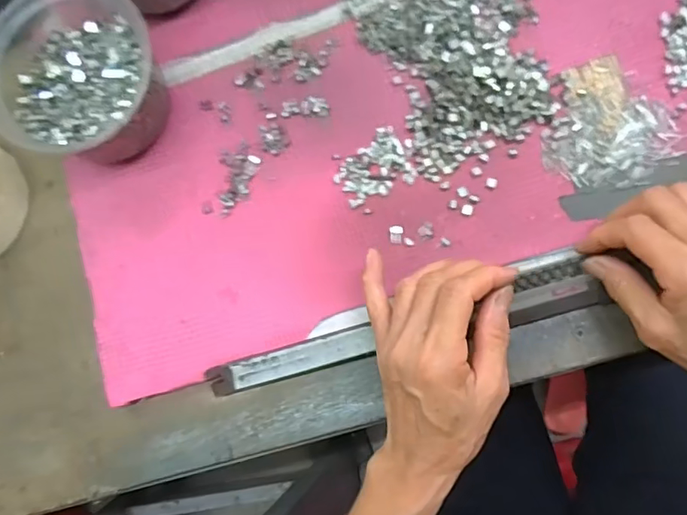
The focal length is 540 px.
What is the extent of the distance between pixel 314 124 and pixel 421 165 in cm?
8.5

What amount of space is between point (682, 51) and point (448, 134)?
0.163m

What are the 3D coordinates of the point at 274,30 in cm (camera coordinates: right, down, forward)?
(-4.7, -16.3, 43.5)

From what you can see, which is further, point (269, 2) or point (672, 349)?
point (269, 2)

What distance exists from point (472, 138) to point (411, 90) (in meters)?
0.057

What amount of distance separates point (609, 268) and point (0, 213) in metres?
0.439

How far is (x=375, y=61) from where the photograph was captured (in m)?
0.406

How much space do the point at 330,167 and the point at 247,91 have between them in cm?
8.8

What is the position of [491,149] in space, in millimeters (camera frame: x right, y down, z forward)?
(103, -71, 371)

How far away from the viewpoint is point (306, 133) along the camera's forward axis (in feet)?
1.339

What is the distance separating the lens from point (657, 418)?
1.402 ft

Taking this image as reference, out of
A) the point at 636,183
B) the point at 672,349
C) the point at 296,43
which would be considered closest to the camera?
the point at 672,349

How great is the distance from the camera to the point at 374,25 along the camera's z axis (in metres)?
0.412

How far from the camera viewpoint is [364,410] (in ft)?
1.182

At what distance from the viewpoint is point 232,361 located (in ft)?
1.222

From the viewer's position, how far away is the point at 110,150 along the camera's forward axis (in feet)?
1.323

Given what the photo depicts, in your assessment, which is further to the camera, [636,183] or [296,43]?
[296,43]

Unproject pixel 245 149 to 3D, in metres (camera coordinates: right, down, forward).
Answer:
(-0.067, -0.074, 0.415)

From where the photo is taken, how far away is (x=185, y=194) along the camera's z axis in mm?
417

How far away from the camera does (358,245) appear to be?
1.237 ft

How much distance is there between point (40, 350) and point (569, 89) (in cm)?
42.4

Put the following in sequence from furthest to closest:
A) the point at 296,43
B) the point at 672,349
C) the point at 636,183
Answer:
the point at 296,43 > the point at 636,183 > the point at 672,349

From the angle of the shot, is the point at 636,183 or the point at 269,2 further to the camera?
the point at 269,2
